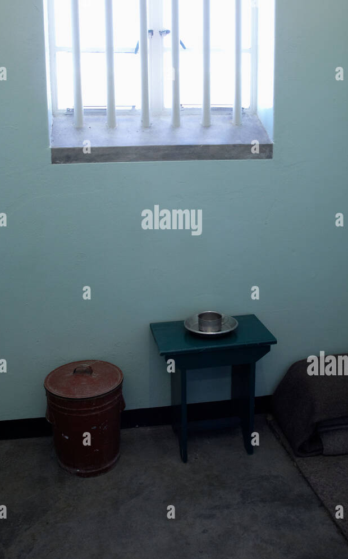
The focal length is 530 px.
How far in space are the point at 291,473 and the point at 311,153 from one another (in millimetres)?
1766

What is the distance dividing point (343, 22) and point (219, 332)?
1.86 metres

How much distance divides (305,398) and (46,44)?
238 centimetres

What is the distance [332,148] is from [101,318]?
1.66 m

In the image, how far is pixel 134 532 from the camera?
96.5 inches

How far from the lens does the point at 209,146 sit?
2.92m

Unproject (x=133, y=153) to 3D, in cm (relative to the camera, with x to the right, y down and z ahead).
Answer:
(-22, -69, 286)

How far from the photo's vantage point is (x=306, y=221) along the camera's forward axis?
313cm

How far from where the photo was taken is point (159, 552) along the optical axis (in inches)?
91.8

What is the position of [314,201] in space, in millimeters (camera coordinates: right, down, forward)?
(831, -463, 3110)

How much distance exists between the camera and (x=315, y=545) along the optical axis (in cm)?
235

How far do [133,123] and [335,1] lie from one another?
4.29ft

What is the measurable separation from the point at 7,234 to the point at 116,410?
43.8 inches

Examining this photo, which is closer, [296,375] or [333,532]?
[333,532]

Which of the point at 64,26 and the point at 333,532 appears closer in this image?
the point at 333,532

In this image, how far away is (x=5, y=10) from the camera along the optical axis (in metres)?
2.57

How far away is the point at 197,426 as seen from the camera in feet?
9.98

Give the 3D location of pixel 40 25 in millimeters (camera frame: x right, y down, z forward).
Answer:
(-678, -1290, 2615)

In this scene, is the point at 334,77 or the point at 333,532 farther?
the point at 334,77

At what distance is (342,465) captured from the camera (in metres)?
2.85

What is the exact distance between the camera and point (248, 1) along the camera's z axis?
3065 millimetres
